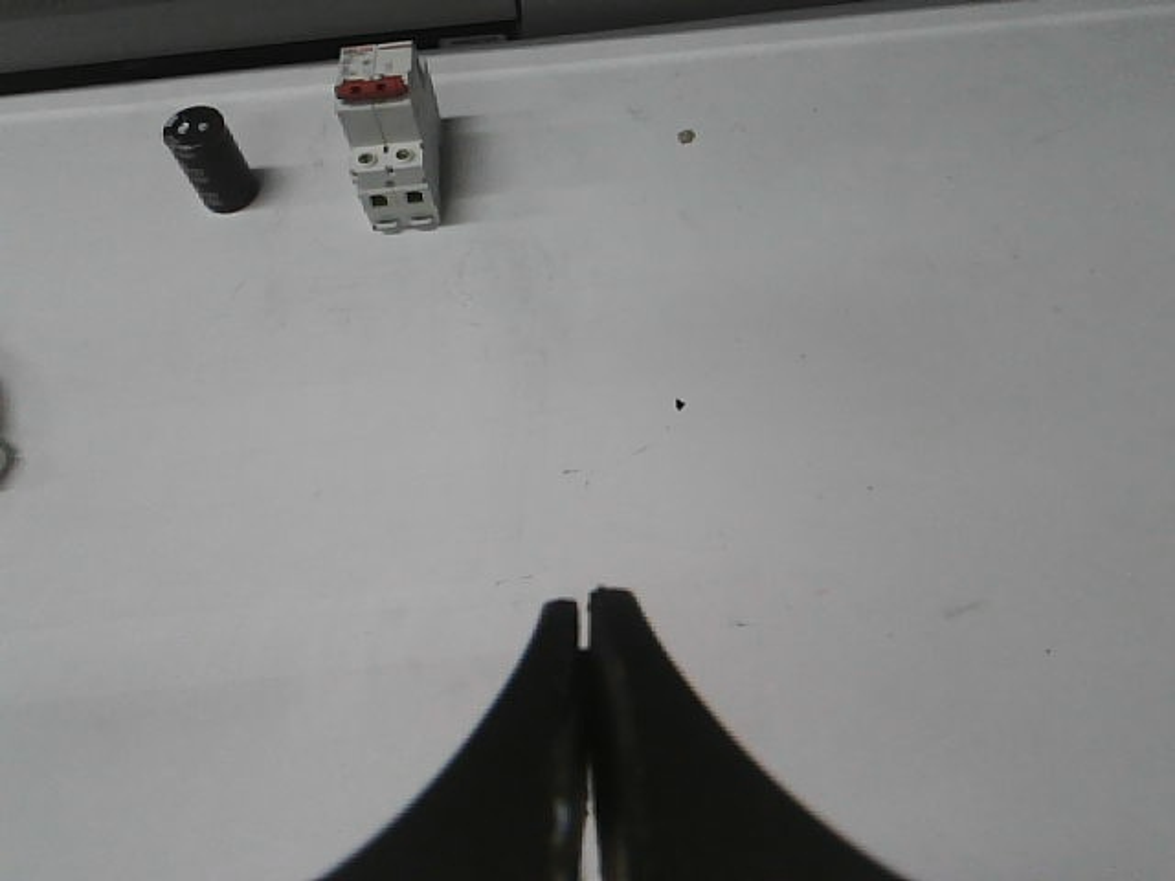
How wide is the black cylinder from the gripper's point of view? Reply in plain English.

It's about 2.8 centimetres across.

